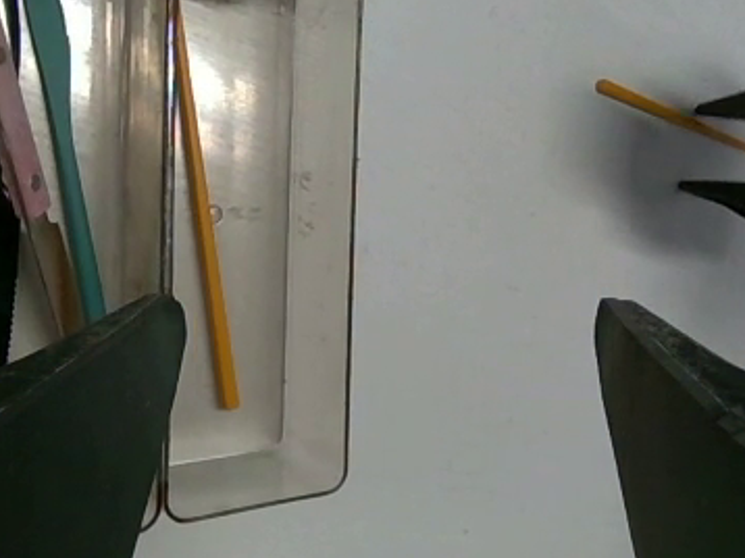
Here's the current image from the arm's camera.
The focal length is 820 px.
**Question:** Could you estimate how far the orange stick at (608, 90) is from the fingertips of the gripper? Use centimeters.
**Answer:** 38.6 cm

